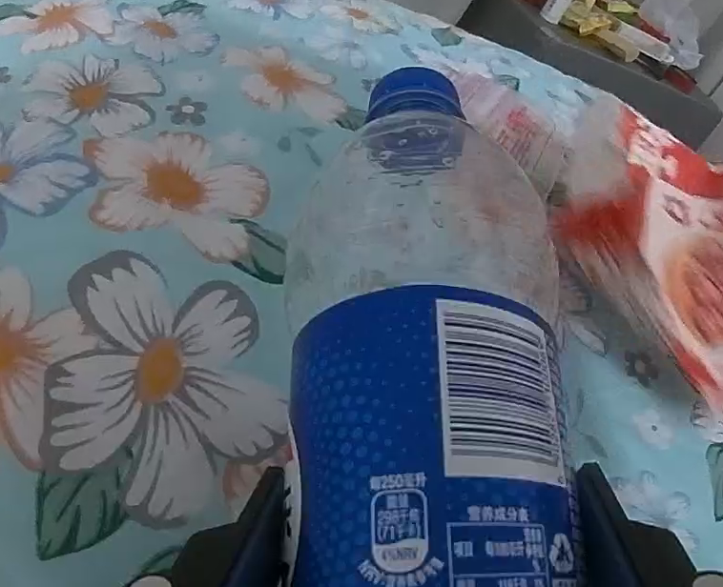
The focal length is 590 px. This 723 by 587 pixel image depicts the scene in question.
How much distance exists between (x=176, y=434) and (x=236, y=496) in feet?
0.072

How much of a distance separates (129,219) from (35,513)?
99 mm

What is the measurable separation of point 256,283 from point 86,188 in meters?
0.070

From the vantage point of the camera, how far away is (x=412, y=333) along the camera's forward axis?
99 mm

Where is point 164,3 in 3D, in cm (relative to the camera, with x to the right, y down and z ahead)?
(-11.6, -16.6, 29.3)

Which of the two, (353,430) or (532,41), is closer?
(353,430)

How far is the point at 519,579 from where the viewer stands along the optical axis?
0.076 metres

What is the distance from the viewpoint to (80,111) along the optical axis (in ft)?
0.681

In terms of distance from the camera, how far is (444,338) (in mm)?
98

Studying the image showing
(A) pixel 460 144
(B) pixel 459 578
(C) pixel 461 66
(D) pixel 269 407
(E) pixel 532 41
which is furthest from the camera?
(E) pixel 532 41

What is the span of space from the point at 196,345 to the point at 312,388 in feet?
0.217

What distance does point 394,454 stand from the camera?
0.088 meters

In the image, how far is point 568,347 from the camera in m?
0.218

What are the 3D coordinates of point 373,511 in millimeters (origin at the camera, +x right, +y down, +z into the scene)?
(1, 33, 84)

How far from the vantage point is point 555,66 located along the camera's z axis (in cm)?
90.3

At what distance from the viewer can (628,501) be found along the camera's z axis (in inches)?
6.93

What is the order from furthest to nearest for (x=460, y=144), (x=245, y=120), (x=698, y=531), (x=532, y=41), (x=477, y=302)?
(x=532, y=41) > (x=245, y=120) > (x=698, y=531) > (x=460, y=144) > (x=477, y=302)

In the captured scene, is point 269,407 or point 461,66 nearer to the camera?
point 269,407

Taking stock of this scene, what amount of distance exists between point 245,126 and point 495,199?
0.487ft

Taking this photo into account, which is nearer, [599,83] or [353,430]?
[353,430]

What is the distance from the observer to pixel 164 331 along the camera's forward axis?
0.159 meters

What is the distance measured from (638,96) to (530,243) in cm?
106.5

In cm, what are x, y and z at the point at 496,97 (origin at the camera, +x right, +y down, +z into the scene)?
(8.1, -12.3, 34.4)
